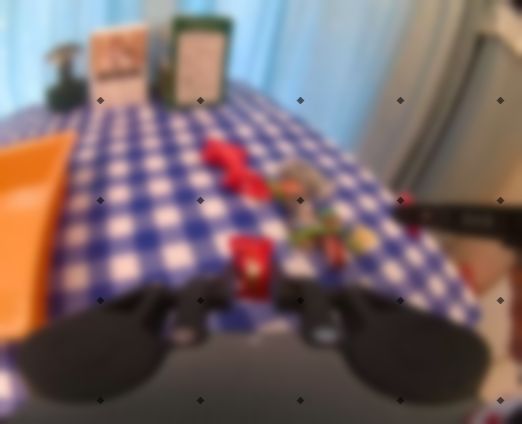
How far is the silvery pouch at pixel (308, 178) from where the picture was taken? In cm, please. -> approx. 32.7 cm
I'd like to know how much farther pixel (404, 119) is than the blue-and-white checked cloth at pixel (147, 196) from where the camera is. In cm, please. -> approx. 64.9 cm
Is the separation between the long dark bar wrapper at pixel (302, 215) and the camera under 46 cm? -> yes
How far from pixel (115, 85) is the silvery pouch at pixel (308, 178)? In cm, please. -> approx. 45.0 cm
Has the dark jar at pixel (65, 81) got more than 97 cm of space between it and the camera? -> no
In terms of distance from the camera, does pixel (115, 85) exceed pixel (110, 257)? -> yes
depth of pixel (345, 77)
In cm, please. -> approx. 77.8 cm
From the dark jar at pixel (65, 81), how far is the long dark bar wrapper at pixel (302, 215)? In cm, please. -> approx. 60.6 cm
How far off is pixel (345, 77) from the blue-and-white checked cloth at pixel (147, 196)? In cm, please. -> approx. 83.3 cm
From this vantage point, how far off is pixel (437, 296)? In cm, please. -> approx. 23.1 cm
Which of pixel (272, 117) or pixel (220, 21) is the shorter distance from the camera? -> pixel (220, 21)
